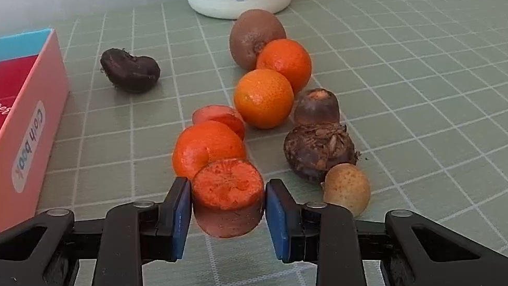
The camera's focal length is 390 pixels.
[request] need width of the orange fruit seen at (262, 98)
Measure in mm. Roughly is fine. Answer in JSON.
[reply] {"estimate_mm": 37}
